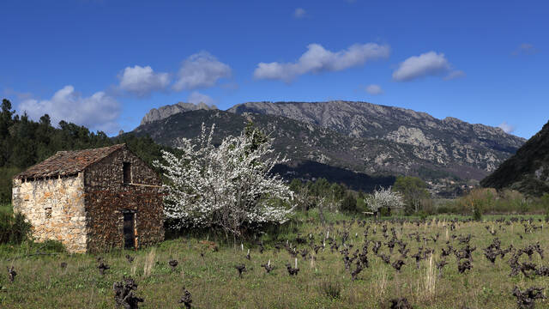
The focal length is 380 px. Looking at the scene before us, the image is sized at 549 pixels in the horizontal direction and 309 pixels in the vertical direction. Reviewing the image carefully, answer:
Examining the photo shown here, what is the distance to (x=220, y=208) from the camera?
3027 cm

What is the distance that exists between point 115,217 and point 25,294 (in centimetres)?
1250

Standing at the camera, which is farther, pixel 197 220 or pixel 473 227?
pixel 473 227

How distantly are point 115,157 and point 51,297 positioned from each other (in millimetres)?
14447

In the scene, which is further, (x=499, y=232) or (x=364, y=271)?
(x=499, y=232)

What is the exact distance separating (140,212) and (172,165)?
5.45 meters

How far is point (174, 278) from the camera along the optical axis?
1739cm

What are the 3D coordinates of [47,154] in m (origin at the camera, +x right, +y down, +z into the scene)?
(-35.14, 0.07, 59.53)

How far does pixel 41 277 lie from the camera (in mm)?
16797

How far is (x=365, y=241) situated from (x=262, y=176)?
1015 cm

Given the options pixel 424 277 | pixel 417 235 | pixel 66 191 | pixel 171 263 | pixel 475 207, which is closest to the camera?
pixel 424 277

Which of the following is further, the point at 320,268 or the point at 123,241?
the point at 123,241

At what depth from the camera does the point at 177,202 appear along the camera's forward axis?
102 ft

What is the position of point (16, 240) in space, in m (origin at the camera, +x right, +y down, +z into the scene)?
(-16.84, 5.63, 25.11)

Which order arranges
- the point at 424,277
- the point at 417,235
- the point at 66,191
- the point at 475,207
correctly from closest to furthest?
the point at 424,277
the point at 66,191
the point at 417,235
the point at 475,207

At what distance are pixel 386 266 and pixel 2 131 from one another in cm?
8111

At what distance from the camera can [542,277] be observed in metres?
16.0

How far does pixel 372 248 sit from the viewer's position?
26.5 m

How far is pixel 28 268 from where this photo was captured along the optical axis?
19125 mm

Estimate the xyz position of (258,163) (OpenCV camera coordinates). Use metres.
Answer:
(-1.40, 0.79, 33.88)

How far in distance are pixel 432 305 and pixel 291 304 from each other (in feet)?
15.0

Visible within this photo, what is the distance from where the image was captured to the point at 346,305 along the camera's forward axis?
1277 cm

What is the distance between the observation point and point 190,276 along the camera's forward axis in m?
17.9
